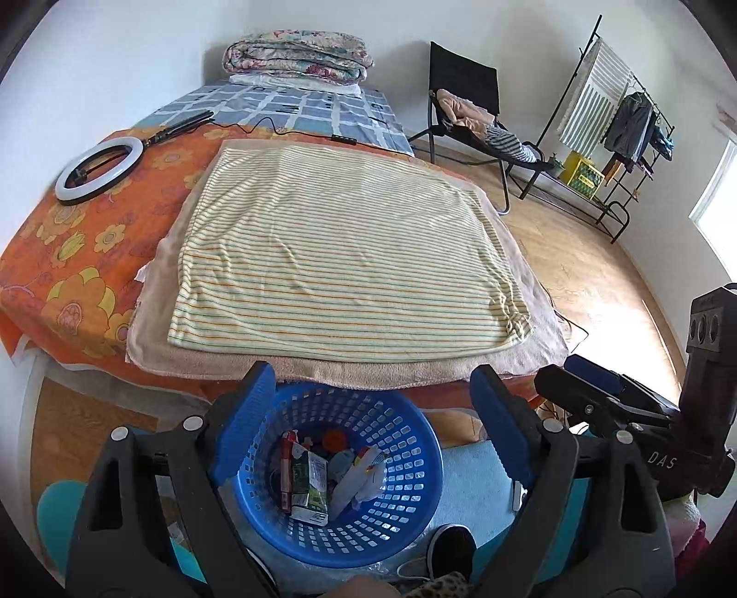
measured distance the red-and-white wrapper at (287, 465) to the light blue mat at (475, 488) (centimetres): 41.2
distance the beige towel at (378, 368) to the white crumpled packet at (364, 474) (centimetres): 23.9
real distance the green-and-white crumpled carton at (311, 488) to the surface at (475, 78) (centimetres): 207.3
